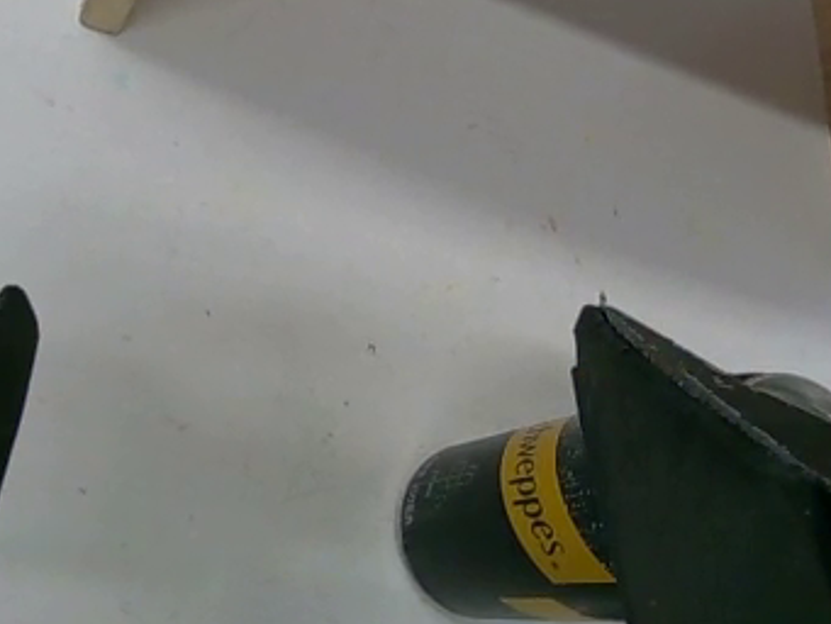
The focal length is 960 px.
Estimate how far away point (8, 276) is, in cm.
29.4
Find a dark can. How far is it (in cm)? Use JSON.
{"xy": [500, 513], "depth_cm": 26.7}
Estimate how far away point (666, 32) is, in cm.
47.2
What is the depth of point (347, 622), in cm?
30.3
